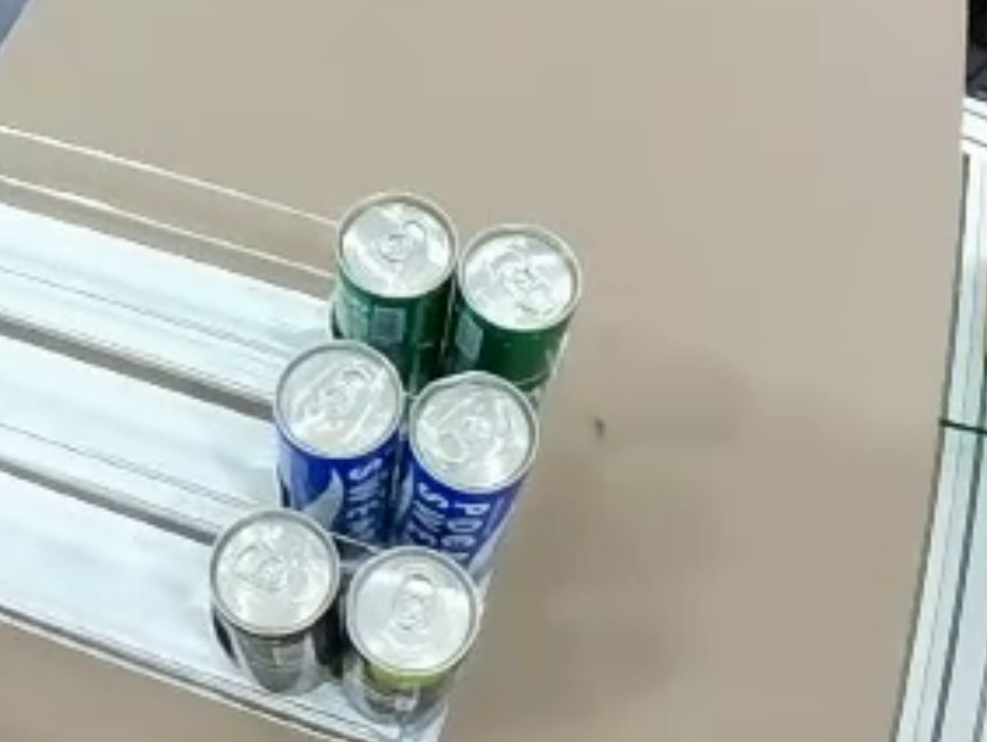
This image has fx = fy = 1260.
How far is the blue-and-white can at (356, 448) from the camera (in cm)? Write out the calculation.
True size ≈ 4.8 cm
Endpoints: (281, 441), (400, 453)
Apparent size = √((400 − 281)² + (453 − 441)²) = 120 px
Distance = focal length × true size / apparent size = 1260 × 4.8 / 120 = 50.4 cm
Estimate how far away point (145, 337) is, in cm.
65.9
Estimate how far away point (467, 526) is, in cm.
51.7
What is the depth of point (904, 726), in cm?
71.7
